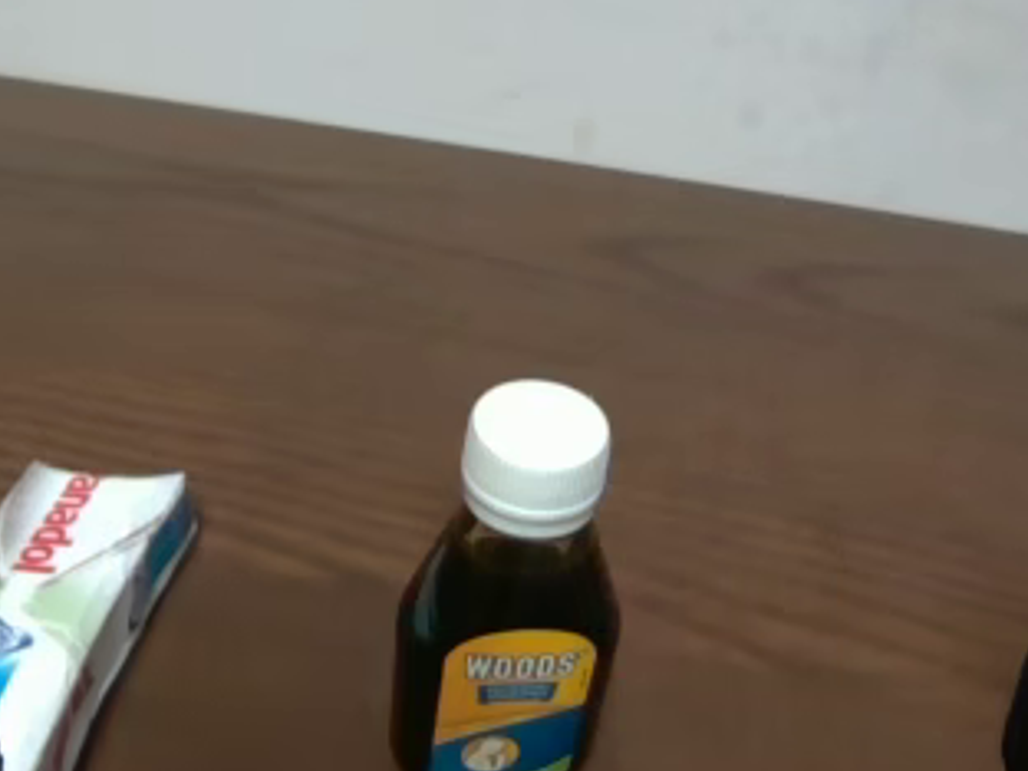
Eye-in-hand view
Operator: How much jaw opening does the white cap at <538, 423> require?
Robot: I'd estimate 28 millimeters.
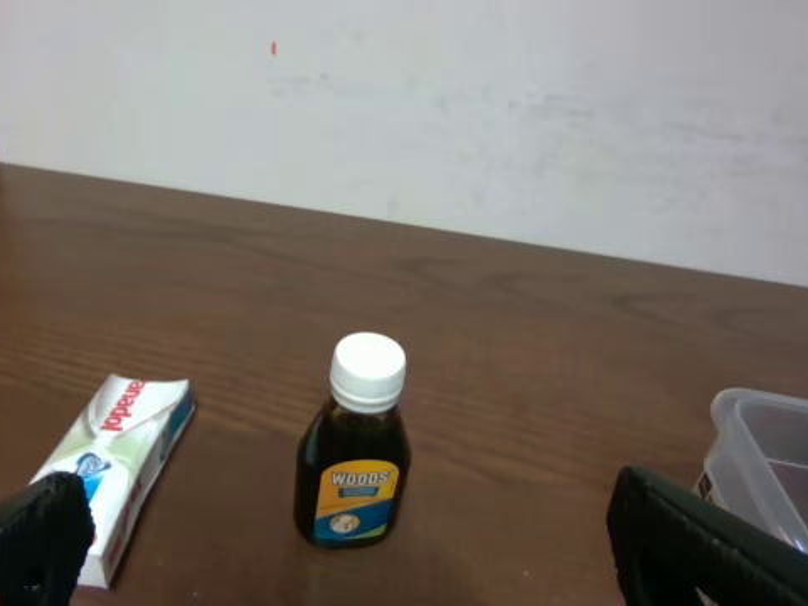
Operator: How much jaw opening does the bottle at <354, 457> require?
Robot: I'd estimate 47 millimeters.
